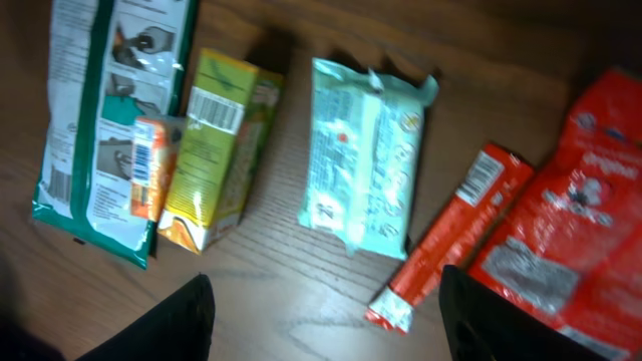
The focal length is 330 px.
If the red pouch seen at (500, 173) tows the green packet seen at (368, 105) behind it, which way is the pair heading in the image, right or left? right
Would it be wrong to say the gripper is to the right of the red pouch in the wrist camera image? yes
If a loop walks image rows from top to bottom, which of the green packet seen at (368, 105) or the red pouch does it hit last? the red pouch
